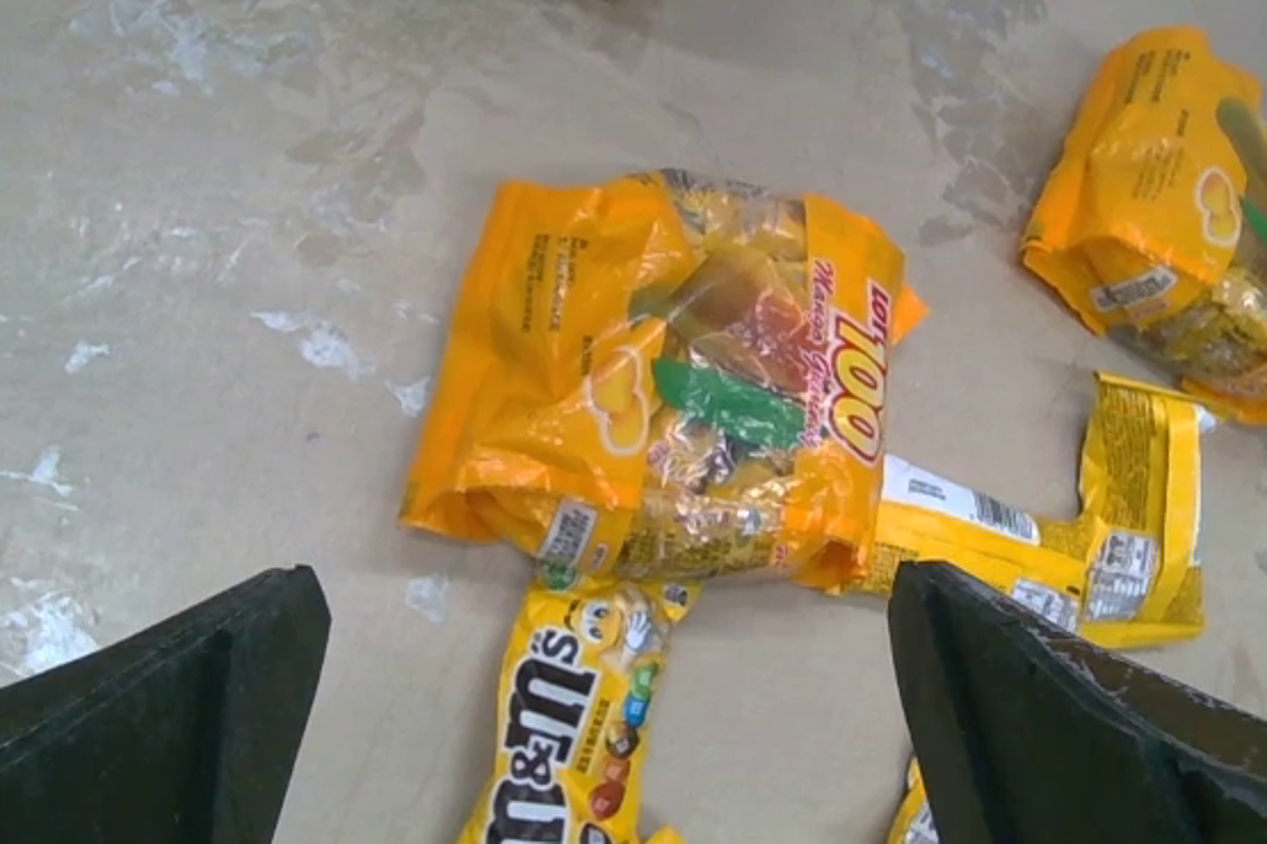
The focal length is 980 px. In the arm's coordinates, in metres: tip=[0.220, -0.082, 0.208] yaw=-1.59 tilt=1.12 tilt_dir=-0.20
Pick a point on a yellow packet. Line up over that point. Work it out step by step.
Yellow packet: pixel (549, 842)
Going straight down, the gripper lands at: (421, 636)
Offset right in the image ≈ 0.041 m
Offset up in the image ≈ -0.064 m
Image right, in the arm's axes = (cos(yaw), sin(yaw)) = (cos(-1.59), sin(-1.59)) = (-0.019, -1.000)
Image up, in the arm's axes = (-sin(yaw), cos(yaw)) = (1.000, -0.019)
Move = offset right * image right + offset up * image up = 0.041 * (-0.019, -1.000) + (-0.064) * (1.000, -0.019) = (-0.065, -0.040) m
New position = tip + move = (0.220, -0.082) + (-0.065, -0.040) = (0.155, -0.122) m
Distance to move = sqrt((-0.065)^2 + (-0.040)^2) = 0.076 m
Lined up before the move (within 0.02 m)? 0.076 >= 0.02, so no
